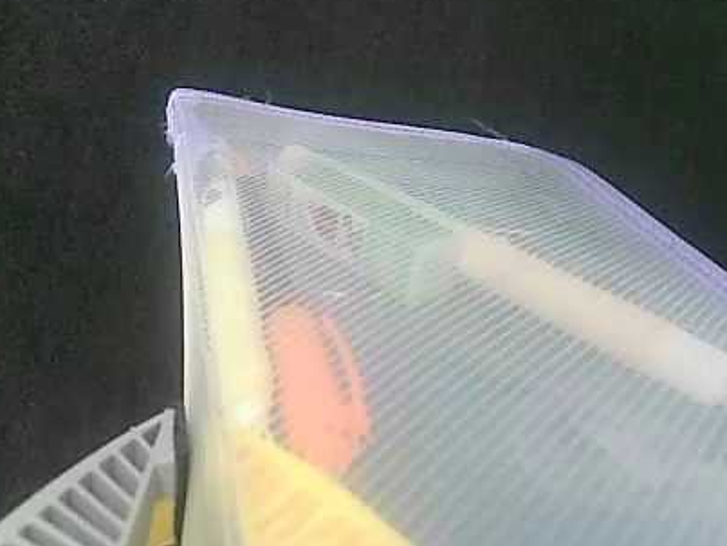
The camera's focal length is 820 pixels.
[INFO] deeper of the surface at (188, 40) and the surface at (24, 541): surface at (188, 40)
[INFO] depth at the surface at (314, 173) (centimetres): 23
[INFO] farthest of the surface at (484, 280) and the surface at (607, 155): surface at (607, 155)
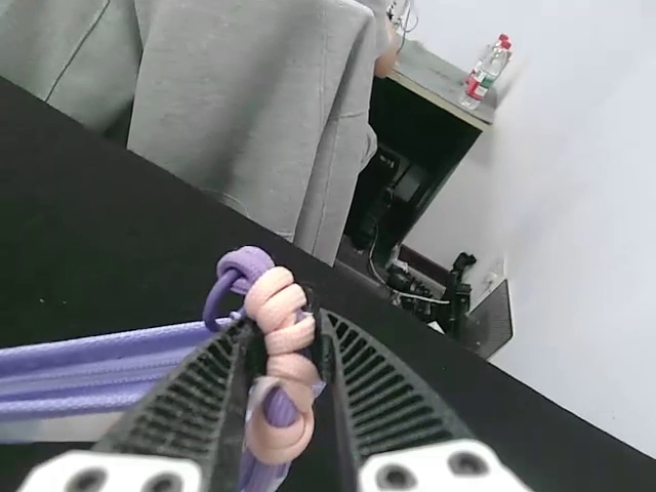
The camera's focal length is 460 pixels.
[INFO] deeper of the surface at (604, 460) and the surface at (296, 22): surface at (296, 22)
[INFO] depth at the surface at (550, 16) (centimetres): 133
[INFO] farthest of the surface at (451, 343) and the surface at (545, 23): surface at (545, 23)
